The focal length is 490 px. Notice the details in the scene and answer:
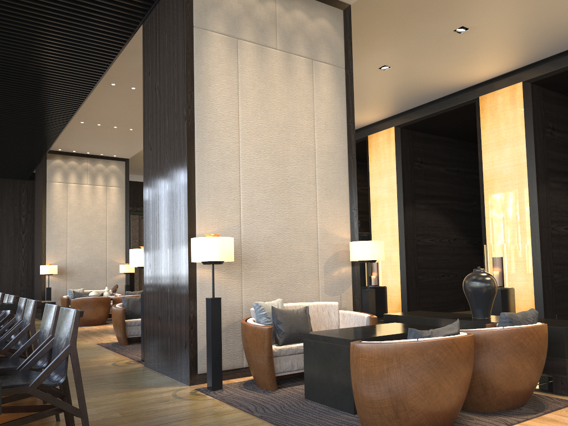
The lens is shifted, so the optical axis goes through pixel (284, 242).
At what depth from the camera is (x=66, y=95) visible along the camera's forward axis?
790 centimetres

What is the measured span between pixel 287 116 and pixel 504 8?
139 inches

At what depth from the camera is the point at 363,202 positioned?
14030 mm

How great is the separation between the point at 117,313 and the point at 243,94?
390 centimetres

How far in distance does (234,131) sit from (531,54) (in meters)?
5.68

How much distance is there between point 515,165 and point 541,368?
19.7 feet

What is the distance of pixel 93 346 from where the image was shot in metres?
7.16

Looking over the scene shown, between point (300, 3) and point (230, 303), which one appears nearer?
point (230, 303)

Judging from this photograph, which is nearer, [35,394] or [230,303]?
[35,394]

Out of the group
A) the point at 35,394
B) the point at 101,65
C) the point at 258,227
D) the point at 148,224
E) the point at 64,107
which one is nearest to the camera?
the point at 35,394

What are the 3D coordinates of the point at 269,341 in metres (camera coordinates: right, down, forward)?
(-0.12, 0.84, 4.14)

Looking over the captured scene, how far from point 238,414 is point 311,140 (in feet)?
10.2

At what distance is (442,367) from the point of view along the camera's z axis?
9.17ft

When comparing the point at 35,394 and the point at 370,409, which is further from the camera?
the point at 370,409

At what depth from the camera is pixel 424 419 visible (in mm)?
2855

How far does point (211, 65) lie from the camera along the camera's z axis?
4.80m

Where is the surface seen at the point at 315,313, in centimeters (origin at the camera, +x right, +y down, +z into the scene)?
(33, 73, 505)

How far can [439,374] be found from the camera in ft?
9.17

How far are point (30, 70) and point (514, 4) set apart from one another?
261 inches

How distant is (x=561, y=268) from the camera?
8.50 metres

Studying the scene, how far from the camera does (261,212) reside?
5.01m

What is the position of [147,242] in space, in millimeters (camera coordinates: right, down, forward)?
(-1519, 0, 5456)

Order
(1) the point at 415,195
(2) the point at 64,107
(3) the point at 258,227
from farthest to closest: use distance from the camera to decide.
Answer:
(1) the point at 415,195 → (2) the point at 64,107 → (3) the point at 258,227
